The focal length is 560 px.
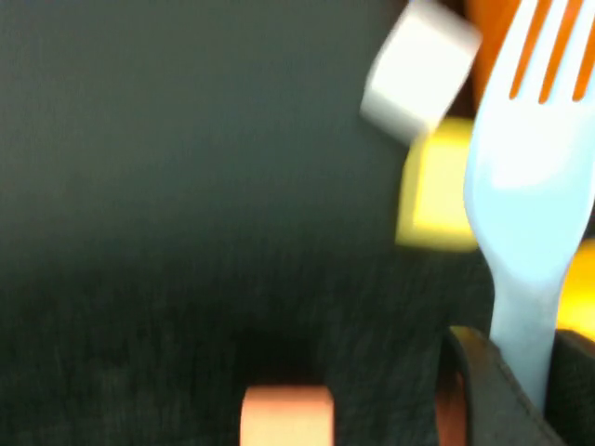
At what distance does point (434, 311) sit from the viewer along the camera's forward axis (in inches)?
11.20

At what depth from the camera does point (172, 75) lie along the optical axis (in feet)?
0.959

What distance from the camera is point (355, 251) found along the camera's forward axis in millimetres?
286

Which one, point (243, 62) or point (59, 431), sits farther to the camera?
point (243, 62)

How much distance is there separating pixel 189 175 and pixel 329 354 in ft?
0.378

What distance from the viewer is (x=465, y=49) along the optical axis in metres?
0.277

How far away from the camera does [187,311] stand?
278 mm

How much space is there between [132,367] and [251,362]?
57mm

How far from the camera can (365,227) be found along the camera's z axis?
0.946 ft

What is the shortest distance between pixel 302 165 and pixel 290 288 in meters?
0.064

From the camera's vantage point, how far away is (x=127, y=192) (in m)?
0.285

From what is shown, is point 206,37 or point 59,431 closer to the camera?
point 59,431

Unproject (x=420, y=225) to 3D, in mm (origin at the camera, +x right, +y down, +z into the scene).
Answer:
(61, -2, 268)

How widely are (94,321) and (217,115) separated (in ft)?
0.393

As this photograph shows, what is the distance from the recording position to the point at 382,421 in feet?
0.906

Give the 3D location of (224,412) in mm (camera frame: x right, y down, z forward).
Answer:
(-33, 88, 272)

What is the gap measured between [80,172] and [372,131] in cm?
15.0

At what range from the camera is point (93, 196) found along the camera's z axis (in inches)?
11.18

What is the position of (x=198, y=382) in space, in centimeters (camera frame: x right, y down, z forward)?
(-4.6, 7.4, 27.4)

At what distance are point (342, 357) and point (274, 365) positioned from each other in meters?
0.034
